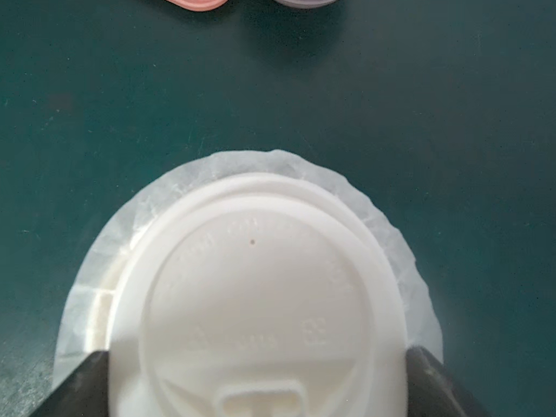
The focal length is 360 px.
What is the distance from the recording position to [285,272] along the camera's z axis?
10.3 cm

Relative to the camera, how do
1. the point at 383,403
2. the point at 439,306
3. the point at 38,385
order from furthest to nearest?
the point at 439,306, the point at 38,385, the point at 383,403

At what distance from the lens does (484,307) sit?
31.1 centimetres

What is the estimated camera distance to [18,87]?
0.919 ft

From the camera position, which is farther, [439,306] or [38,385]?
[439,306]

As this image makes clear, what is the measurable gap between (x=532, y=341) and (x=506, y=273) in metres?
0.05

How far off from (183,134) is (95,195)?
0.276 ft

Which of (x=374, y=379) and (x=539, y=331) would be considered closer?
(x=374, y=379)

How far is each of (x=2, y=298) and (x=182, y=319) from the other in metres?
0.25

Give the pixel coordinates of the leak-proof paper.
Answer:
[113,236]

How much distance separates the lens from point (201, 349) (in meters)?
0.09

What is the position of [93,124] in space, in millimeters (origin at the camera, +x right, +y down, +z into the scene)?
(-155, -66, 285)

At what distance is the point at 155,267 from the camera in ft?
0.32

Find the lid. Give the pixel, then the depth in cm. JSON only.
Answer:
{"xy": [254, 299], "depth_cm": 10.0}

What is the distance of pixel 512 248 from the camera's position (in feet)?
1.05

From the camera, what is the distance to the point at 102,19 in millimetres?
296

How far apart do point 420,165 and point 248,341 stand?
26.5 centimetres

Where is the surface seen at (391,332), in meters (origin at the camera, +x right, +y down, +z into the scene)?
(0.029, 0.030, 0.103)

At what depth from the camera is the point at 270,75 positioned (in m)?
0.31
